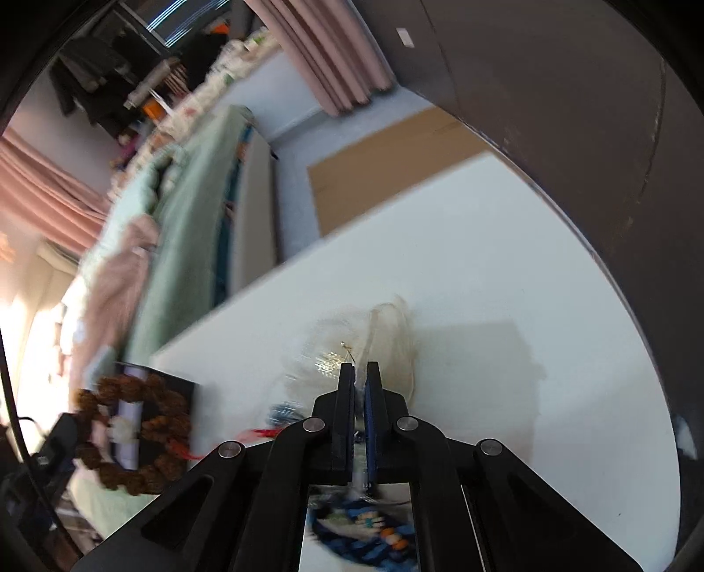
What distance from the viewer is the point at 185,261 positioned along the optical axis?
0.435m

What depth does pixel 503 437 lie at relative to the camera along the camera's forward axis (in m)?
0.105

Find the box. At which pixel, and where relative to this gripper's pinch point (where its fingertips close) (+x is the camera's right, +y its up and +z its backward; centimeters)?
(171, 387), offset (-16.2, -3.7, -6.0)

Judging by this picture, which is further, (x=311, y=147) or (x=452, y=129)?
(x=311, y=147)

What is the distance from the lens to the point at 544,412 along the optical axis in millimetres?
100

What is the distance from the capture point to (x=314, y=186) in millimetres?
1051

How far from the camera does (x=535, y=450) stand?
0.094 m

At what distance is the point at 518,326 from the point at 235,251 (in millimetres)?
636

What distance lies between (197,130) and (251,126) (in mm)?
371

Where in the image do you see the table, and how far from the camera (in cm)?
[506,273], 13.6 cm

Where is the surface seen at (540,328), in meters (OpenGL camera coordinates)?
(0.095, -0.013, -0.116)

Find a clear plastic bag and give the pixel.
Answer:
(378, 339)

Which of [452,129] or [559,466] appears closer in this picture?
[559,466]

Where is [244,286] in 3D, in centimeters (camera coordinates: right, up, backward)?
(-25.3, 3.7, -58.0)

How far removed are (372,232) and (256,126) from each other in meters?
1.552

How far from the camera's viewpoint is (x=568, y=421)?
9.1 centimetres

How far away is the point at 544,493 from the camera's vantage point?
0.042 meters

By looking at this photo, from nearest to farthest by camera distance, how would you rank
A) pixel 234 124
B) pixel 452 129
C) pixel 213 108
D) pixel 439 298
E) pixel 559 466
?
1. pixel 559 466
2. pixel 439 298
3. pixel 452 129
4. pixel 234 124
5. pixel 213 108

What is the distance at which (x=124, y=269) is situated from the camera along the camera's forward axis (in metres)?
0.406

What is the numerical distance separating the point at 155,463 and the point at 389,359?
0.214 m
